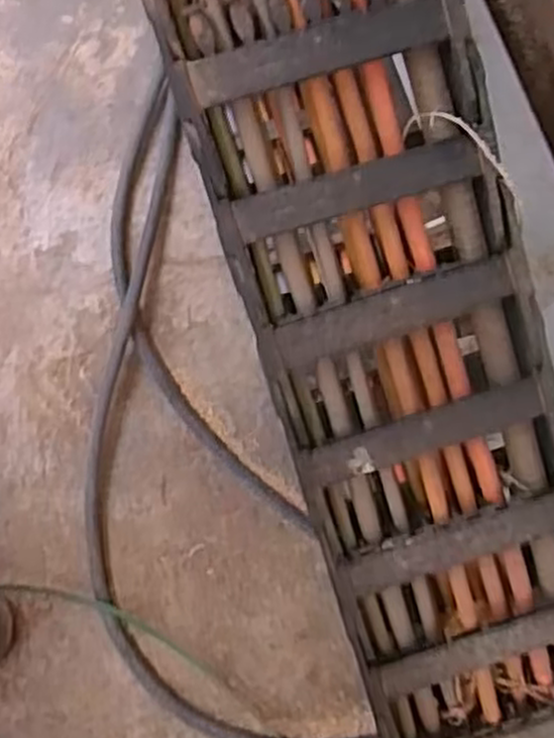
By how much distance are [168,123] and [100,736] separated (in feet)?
2.209

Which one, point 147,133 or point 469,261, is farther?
point 147,133

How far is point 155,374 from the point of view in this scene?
916mm

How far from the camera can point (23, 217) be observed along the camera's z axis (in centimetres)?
96.0

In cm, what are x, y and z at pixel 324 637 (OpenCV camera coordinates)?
(5.0, 26.9, 85.7)

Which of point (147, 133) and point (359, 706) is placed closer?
point (359, 706)

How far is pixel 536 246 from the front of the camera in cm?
75.9

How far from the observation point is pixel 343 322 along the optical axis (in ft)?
1.287

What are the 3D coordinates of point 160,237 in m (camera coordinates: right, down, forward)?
(-0.141, -0.161, 0.947)

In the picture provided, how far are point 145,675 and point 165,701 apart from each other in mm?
33

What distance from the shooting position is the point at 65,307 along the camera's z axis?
0.935 m

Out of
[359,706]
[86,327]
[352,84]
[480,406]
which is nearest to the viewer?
[352,84]

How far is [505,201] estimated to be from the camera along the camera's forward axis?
1.237ft

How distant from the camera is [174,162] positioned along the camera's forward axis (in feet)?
3.104

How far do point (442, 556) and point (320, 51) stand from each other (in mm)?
268

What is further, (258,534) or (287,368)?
(258,534)

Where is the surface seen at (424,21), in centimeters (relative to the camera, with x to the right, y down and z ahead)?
(6.9, -16.2, 34.5)

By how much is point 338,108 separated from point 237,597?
0.621m

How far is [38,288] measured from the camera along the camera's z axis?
0.945 metres

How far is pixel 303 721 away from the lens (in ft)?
2.780

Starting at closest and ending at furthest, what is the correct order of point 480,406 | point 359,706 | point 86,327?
1. point 480,406
2. point 359,706
3. point 86,327

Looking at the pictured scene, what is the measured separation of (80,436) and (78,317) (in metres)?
0.136

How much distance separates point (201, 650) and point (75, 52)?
74.0 cm
